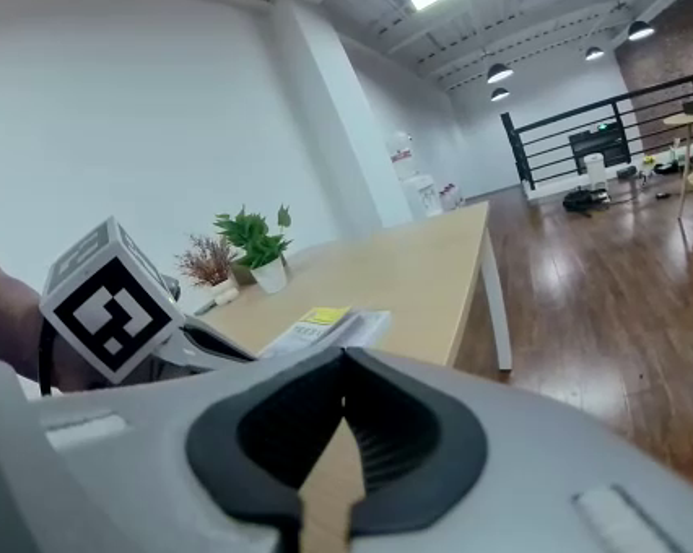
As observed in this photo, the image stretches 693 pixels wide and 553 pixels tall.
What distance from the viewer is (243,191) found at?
114.8cm

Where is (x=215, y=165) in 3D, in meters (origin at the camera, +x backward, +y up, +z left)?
(-1.031, 0.525, 0.651)

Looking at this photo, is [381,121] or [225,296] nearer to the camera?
[225,296]

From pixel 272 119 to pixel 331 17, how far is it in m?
1.949

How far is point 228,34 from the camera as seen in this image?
1007 mm

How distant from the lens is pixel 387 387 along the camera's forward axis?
81mm

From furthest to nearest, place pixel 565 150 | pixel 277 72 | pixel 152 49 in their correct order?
1. pixel 565 150
2. pixel 277 72
3. pixel 152 49

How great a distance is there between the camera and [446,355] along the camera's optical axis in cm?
26.8

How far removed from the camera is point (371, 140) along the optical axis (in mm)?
1643

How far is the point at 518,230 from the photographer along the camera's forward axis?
214.5 centimetres

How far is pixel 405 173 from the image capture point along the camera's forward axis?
2.071 m

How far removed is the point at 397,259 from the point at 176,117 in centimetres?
119.1

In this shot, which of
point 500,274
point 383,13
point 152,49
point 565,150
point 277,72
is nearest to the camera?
point 152,49

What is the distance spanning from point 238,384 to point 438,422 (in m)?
0.060

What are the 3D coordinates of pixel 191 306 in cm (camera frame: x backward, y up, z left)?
(-94.5, -14.7, 64.8)

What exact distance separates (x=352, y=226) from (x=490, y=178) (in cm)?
442.4

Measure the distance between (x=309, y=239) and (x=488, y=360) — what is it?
117.1 cm

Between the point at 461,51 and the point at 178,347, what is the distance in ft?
18.335

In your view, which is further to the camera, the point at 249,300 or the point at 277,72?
the point at 277,72

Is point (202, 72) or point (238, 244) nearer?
point (238, 244)

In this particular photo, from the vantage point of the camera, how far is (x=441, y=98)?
169.05 inches

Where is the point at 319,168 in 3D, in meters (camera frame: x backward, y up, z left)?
(-1.579, 0.746, 0.190)

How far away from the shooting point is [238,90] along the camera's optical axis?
1099mm
